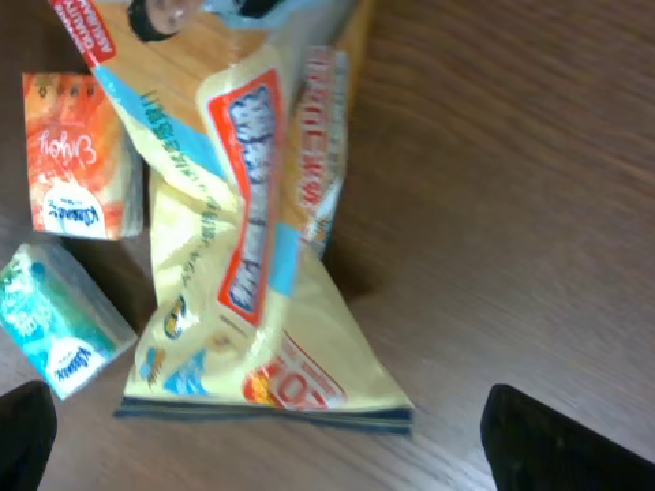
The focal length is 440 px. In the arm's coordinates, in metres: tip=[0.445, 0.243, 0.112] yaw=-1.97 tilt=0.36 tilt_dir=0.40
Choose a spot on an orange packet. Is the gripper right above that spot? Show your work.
Orange packet: pixel (83, 158)
Spot straight below the gripper: (324, 294)
Gap right in the image ≈ -0.110 m
Gap up in the image ≈ 0.053 m
Image right, in the arm's axes = (cos(yaw), sin(yaw)) = (cos(-1.97), sin(-1.97)) = (-0.389, -0.921)
Image up, in the arm's axes = (-sin(yaw), cos(yaw)) = (0.921, -0.389)
Move = gap right × image right + gap up × image up = -0.110 × (-0.389, -0.921) + 0.053 × (0.921, -0.389) = (0.092, 0.081) m
Target = tip + move = (0.445, 0.243) + (0.092, 0.081) = (0.537, 0.324) m
Length of the move = √(0.092² + 0.081²) = 0.123 m
Lined up (within 0.02 m)? 0.123 ≥ 0.02, so no
